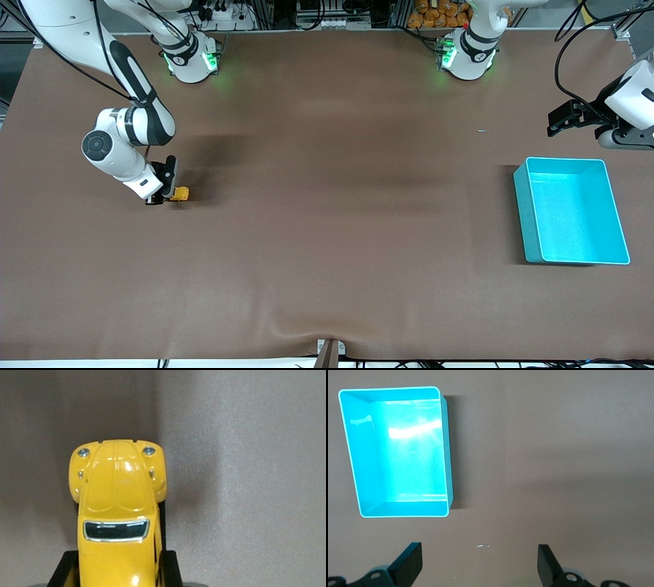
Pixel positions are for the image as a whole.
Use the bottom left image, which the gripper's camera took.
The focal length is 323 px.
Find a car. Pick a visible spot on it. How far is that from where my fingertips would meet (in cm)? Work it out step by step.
Where the fingertips would meet: at (120, 565), depth ≈ 16.4 cm
Car: at (116, 535), depth ≈ 13.8 cm
Forward = object depth - fingertip depth = 13.8 - 16.4 = -2.6 cm
Right of the fingertips ≈ 0.0 cm
Down from the fingertips ≈ -2.3 cm
Total distance = sqrt(forward^2 + right^2 + down^2) = sqrt((-2.6)^2 + 0.0^2 + (-2.3)^2) = 3.5 cm
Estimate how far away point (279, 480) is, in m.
0.17
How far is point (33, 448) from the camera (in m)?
0.17
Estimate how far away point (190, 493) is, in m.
0.17
